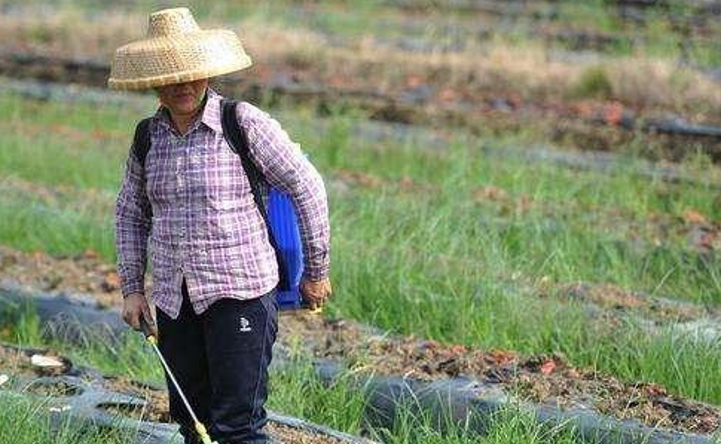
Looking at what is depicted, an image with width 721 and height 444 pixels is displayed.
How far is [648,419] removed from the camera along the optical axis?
11282 millimetres

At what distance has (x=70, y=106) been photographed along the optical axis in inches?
1065

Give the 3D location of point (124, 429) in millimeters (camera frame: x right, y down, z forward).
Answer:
(-798, 703, 11126)

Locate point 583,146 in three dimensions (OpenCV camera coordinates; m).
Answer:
(1.58, -0.54, 23.35)

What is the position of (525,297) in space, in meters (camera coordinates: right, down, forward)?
(0.69, 0.32, 13.84)

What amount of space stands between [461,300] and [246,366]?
4138 millimetres

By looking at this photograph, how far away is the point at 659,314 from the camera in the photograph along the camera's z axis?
13.6 m

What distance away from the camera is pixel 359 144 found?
22584 mm

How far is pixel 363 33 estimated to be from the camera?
3261 centimetres

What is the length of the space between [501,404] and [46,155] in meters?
10.8

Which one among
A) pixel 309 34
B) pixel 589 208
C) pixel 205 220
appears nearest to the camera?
pixel 205 220

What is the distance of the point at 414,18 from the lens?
34652 mm

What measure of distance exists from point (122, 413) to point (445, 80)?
54.6ft

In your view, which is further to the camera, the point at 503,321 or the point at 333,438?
the point at 503,321

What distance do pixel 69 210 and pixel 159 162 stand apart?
334 inches

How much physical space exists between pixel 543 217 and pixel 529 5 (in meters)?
17.7

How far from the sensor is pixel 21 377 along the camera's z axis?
12504 millimetres

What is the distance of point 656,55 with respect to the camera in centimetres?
2783

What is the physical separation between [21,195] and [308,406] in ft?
25.8

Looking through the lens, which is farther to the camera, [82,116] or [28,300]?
[82,116]

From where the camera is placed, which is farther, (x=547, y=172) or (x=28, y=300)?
(x=547, y=172)

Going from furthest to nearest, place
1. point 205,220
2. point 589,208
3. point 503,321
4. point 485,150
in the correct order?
point 485,150 → point 589,208 → point 503,321 → point 205,220

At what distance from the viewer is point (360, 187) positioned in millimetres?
19426
